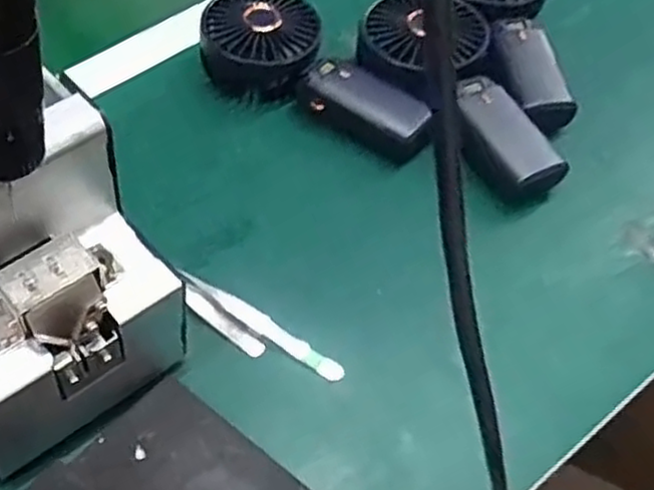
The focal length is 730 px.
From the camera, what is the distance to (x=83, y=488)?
327 mm

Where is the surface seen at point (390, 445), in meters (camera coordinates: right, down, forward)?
(0.033, 0.108, 0.401)

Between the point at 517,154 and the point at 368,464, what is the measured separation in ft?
0.770

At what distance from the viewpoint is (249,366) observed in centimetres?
41.7

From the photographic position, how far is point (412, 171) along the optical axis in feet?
1.750

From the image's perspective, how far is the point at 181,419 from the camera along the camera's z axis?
1.248 ft

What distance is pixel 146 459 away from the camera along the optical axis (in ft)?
1.189

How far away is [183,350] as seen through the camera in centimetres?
40.0

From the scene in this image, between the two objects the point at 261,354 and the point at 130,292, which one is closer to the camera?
the point at 130,292

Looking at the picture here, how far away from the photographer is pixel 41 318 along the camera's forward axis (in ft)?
1.017

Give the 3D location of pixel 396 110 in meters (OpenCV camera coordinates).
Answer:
(0.044, -0.090, 0.531)

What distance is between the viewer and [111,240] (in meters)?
0.359

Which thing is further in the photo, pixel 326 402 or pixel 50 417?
pixel 326 402

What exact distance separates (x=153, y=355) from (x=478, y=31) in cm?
34.0

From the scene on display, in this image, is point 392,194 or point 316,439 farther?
point 392,194

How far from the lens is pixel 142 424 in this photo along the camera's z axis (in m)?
0.376

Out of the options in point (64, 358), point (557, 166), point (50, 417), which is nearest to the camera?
point (64, 358)

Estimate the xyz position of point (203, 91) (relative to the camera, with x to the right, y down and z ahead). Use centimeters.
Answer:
(-9.3, -11.4, 54.8)

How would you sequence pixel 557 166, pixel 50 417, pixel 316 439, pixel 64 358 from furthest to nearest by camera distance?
1. pixel 557 166
2. pixel 316 439
3. pixel 50 417
4. pixel 64 358

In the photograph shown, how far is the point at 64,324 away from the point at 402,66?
12.67 inches

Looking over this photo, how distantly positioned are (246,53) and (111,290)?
0.260m

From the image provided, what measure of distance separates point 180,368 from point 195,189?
0.459ft

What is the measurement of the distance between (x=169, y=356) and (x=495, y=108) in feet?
0.933
